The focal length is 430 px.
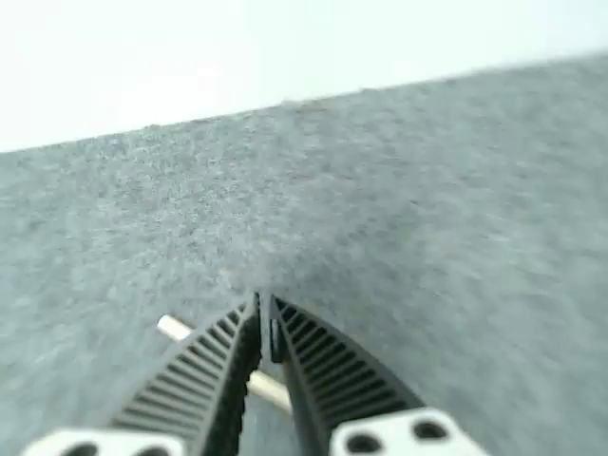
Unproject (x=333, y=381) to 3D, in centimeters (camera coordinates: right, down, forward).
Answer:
(0.8, 3.4, 9.3)

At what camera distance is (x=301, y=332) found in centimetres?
11.0

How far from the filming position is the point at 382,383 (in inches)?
3.57

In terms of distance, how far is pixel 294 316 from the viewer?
115 mm

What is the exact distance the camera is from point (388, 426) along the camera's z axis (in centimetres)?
7.4

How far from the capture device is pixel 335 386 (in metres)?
0.090

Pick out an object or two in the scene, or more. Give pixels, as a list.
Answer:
- wooden chopstick [176, 329]

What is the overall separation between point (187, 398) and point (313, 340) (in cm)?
3.5

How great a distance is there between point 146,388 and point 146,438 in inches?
0.60

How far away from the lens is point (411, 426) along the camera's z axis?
0.074 meters

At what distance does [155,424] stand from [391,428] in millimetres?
42

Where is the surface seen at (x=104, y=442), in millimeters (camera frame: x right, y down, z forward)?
(-32, 36, 72)

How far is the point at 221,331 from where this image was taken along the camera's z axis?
10.5 centimetres

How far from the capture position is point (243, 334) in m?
0.108
